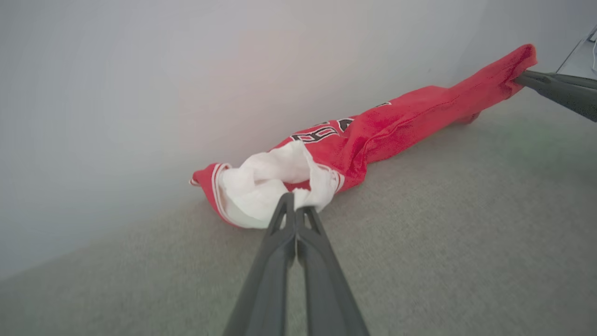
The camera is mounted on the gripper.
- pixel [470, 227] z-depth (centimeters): 19.1
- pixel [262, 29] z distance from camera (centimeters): 28.1
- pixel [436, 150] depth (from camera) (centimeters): 26.0
